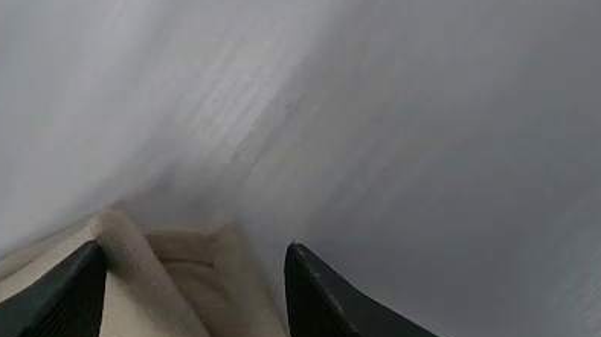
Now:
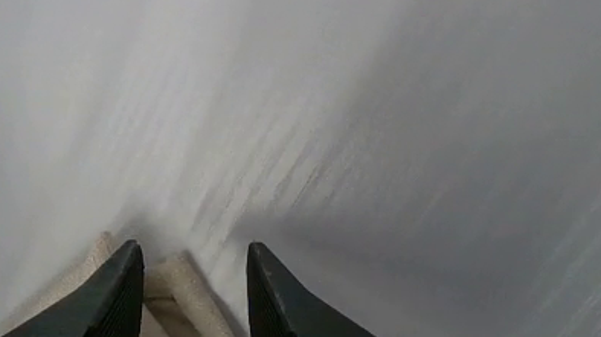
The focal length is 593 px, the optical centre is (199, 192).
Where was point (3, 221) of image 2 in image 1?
[2, 134]
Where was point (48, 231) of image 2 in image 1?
[56, 149]
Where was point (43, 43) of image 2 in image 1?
out of view
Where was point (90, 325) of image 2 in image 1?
on the gripper
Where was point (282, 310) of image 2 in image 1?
on the gripper
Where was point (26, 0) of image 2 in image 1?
out of view
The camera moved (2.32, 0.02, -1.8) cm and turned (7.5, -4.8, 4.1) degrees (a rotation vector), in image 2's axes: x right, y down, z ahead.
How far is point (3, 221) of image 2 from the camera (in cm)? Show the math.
Match in image 1: (2, 134)
Lens distortion: small
Without the rotation = (2, 134) rotated by (-7.5, 4.8, -4.1) degrees = (55, 224)
Shift in x = 55 - 3 = 52 px
Pixels from centre = 55 - 199 = -144 px
Depth = (focal length * move right - pixels from centre * move ahead) / shift = (593 * 2.32 - (-144) * (-1.8)) / 52 = (1375.76 - 259.2) / 52 = 1116.56 / 52 = 21.5 cm
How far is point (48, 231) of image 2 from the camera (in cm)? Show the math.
Match in image 1: (56, 149)
Lens distortion: small
Without the rotation = (56, 149) rotated by (-7.5, 4.8, -4.1) degrees = (108, 235)
Shift in x = 108 - 48 = 60 px
Pixels from centre = 108 - 199 = -91 px
Depth = (focal length * move right - pixels from centre * move ahead) / shift = (593 * 2.32 - (-91) * (-1.8)) / 60 = (1375.76 - 163.8) / 60 = 1211.96 / 60 = 20.2 cm
